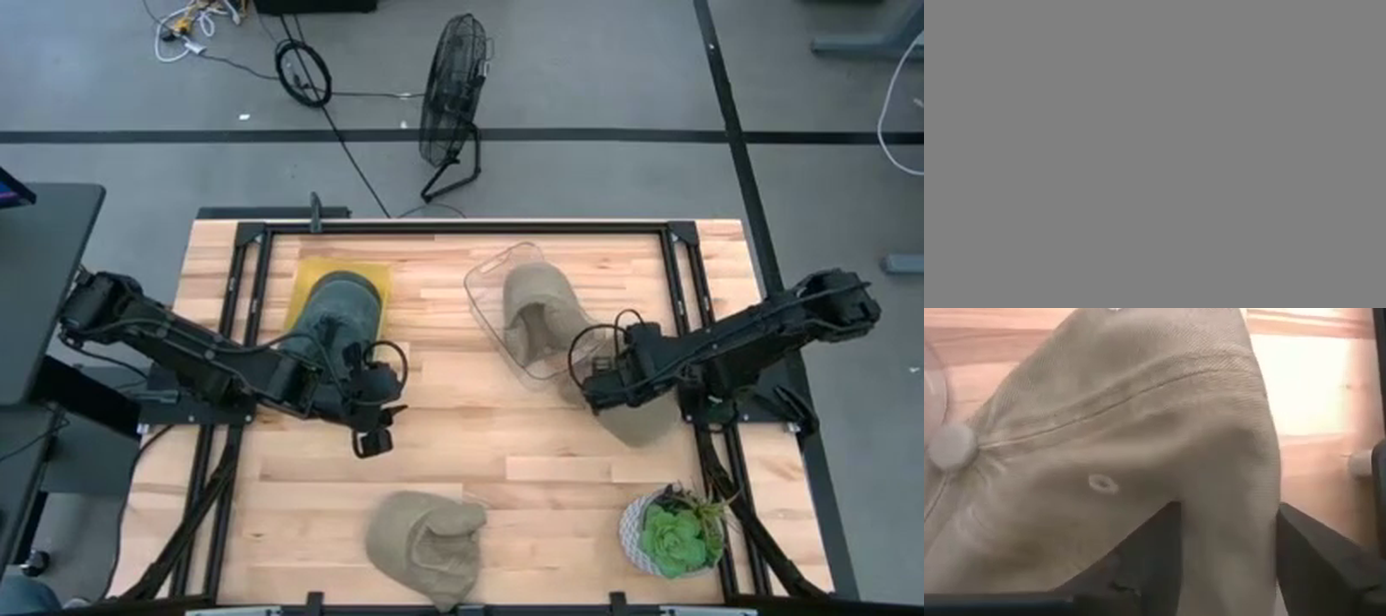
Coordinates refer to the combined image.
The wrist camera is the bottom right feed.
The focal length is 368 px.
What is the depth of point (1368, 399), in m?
0.168
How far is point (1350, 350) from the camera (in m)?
0.168
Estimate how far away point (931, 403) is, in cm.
13.0
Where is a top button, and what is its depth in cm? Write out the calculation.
Location: (952, 445)
Opposite edges: (931, 458), (974, 436)
Size in pixels = √((974 − 931)² + (458 − 436)²) = 48 px
Real size ≈ 1.6 cm
Depth = focal length × real size ÷ size in pixels = 368 × 1.6 ÷ 48 = 12.3 cm
